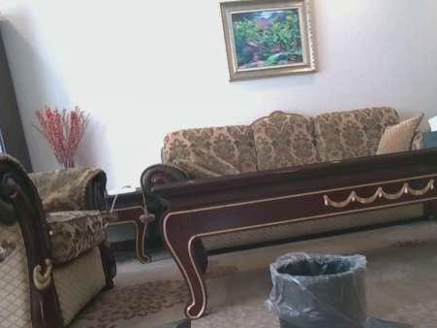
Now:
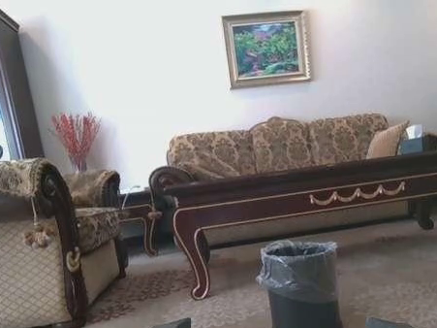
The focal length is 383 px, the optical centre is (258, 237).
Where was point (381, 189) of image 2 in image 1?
[406, 188]
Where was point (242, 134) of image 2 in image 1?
[242, 129]
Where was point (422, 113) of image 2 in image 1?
[436, 106]
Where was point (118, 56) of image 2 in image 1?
[108, 46]
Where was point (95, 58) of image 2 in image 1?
[83, 48]
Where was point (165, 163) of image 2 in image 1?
[159, 161]
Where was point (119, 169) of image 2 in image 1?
[106, 167]
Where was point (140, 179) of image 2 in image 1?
[131, 178]
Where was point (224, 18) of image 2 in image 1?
[222, 5]
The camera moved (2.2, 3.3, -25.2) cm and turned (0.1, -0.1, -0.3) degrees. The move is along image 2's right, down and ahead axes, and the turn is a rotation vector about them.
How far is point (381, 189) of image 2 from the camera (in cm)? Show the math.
Match in image 1: (406, 188)
Lens distortion: small
Without the rotation = (406, 188) rotated by (-0.1, 0.1, 0.3) degrees = (407, 189)
Parallax in x = 407 - 381 = 26 px
Pixels from centre = 407 - 258 = 149 px
Depth = (focal length * move right - pixels from centre * move ahead) / parallax = (383 * 2.2 - 149 * (-25.2)) / 26 = (842.6 - (-3754.8)) / 26 = 4597.4 / 26 = 176.8 cm
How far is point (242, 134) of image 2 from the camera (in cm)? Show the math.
Match in image 1: (242, 129)
Lens distortion: small
Without the rotation = (242, 129) rotated by (-0.1, 0.1, 0.3) degrees = (243, 130)
Parallax in y = 130 - 134 = -4 px, too small to triangulate
Depth ≈ 345.1 cm
